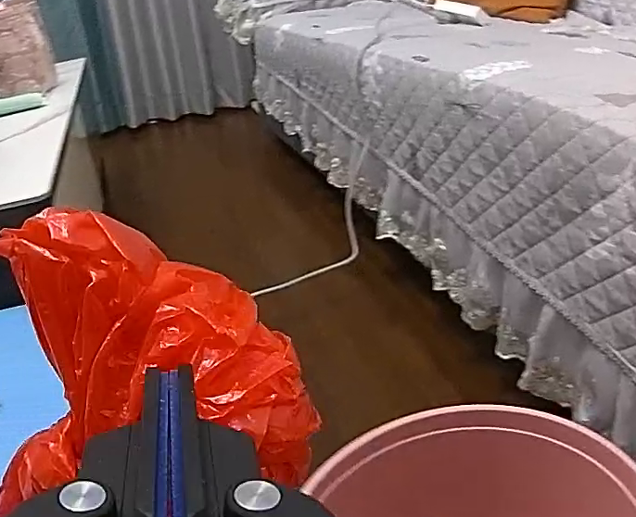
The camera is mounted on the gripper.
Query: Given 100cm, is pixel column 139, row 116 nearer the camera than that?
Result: No.
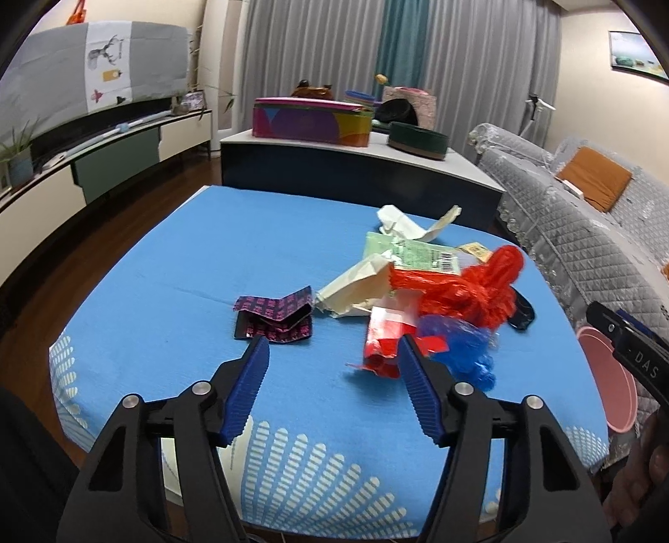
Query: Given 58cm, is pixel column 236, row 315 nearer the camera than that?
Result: Yes.
